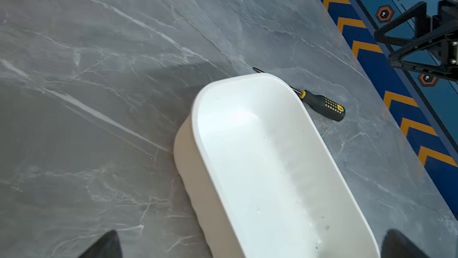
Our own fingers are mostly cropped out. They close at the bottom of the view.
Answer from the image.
my fingertips and the screwdriver at <325, 107>: how far apart, in centimeters? Digits only.
=> 39.4
